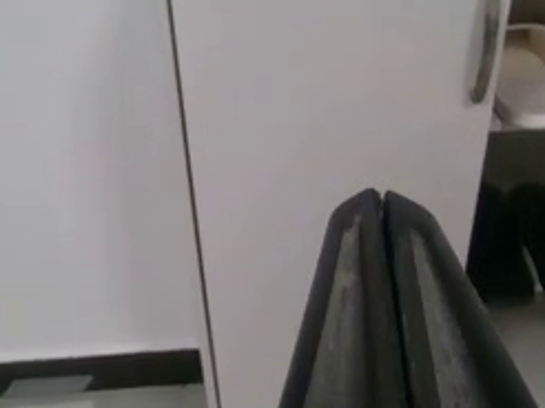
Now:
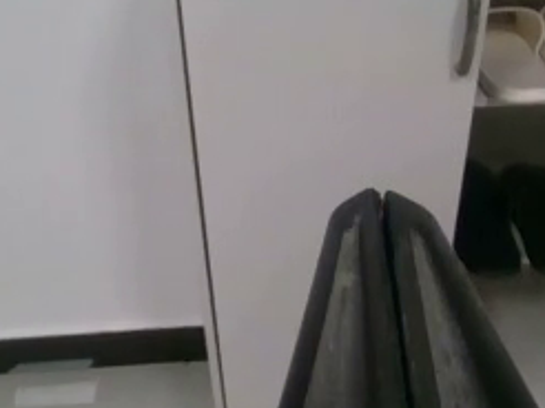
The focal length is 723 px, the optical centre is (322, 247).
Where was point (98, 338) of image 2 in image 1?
[91, 361]
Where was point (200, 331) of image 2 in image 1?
[196, 353]
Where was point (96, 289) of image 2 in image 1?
[90, 311]
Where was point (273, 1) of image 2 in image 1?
[275, 23]
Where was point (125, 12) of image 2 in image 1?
[118, 27]
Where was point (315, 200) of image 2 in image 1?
[319, 230]
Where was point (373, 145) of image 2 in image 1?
[380, 173]
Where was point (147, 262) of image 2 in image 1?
[142, 284]
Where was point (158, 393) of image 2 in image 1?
out of view
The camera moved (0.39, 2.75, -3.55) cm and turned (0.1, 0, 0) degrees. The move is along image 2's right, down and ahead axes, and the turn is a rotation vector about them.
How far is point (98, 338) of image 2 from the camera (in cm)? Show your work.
Match in image 1: (91, 361)
Lens distortion: small
Corrected for the turn = (91, 361) rotated by (-0.1, 0, 0) degrees = (91, 362)
Shift in y = 362 − 338 = 24 px
Pixels from centre = 362 − 247 = 115 px
Depth = (focal length × move down − pixels from centre × move ahead) / shift = (723 × 2.75 − 115 × (-3.55)) / 24 = (1988.25 − (-408.25)) / 24 = 2396.5 / 24 = 99.9 cm
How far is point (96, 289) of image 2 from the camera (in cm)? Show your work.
Match in image 1: (90, 311)
Lens distortion: small
Corrected for the turn = (90, 311) rotated by (-0.1, 0, 0) degrees = (90, 312)
Shift in y = 312 − 289 = 23 px
Pixels from centre = 312 − 247 = 65 px
Depth = (focal length × move down − pixels from centre × move ahead) / shift = (723 × 2.75 − 65 × (-3.55)) / 23 = (1988.25 − (-230.75)) / 23 = 2219 / 23 = 96.5 cm
